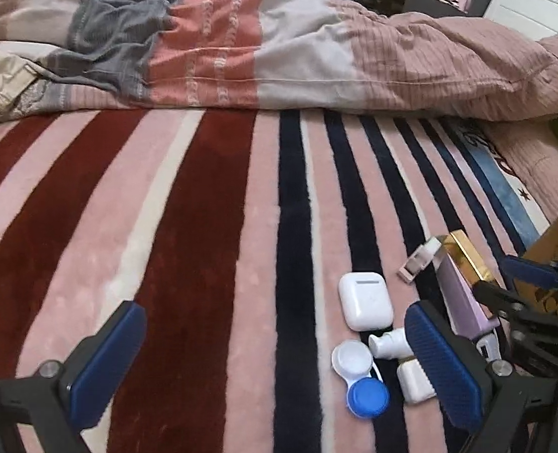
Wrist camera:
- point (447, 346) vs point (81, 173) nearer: point (447, 346)
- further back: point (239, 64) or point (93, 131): point (239, 64)
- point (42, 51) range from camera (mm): 315
